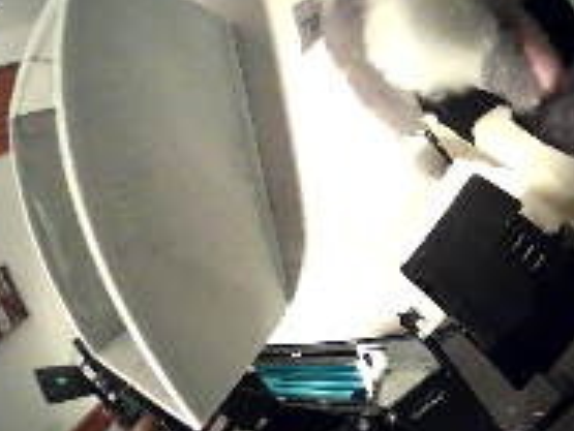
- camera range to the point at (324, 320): 10 inches
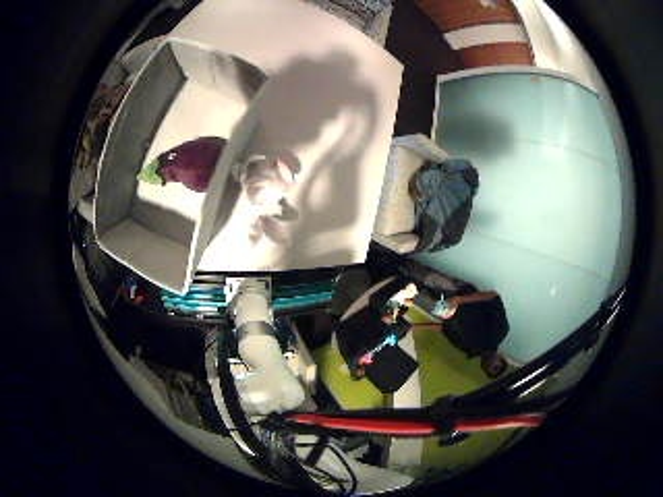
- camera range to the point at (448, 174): 46 inches
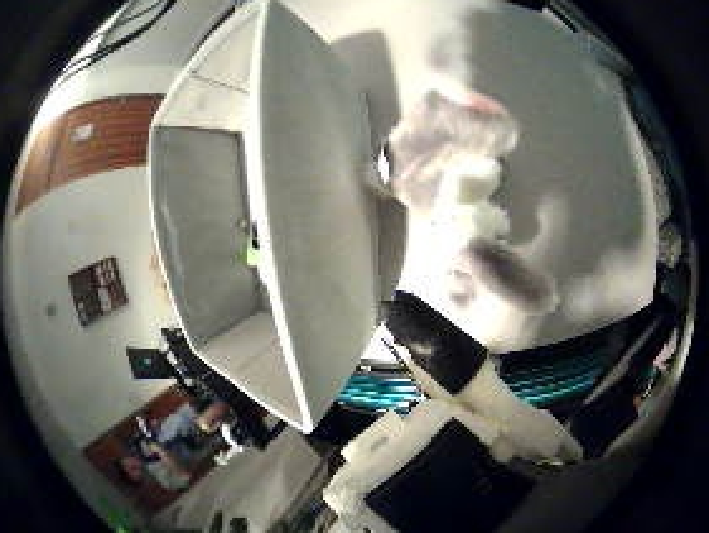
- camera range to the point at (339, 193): 5 inches
